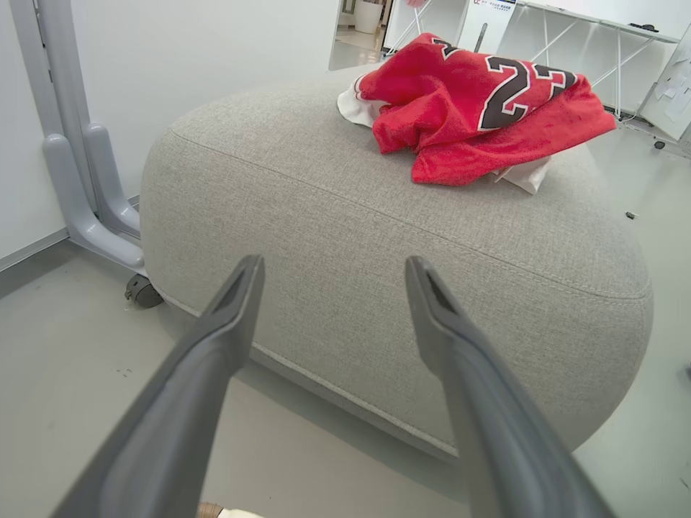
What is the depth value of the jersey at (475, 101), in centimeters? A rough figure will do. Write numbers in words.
thirty centimetres
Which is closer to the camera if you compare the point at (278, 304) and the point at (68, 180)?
the point at (278, 304)
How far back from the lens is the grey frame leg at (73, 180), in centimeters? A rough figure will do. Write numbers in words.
fifty-one centimetres
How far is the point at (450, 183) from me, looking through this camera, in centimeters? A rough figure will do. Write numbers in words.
thirty-one centimetres
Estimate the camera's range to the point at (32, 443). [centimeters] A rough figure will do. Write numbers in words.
thirty-seven centimetres
